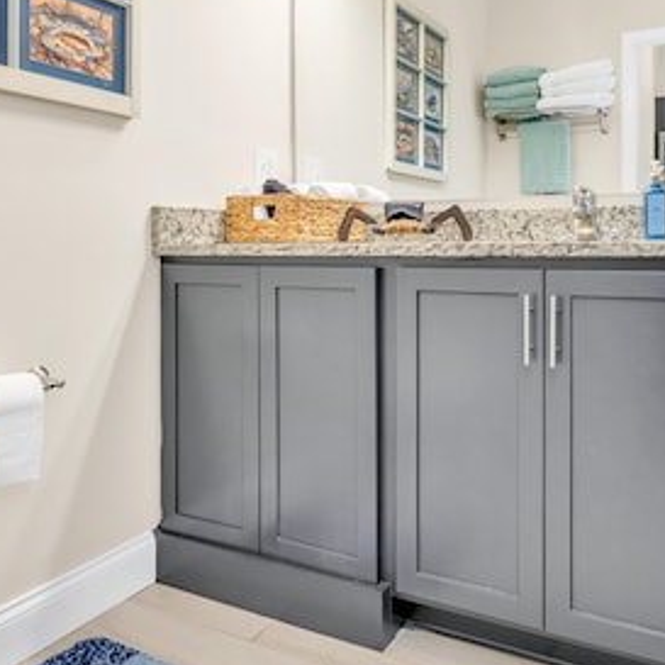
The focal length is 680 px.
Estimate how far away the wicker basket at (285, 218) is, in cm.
189.1
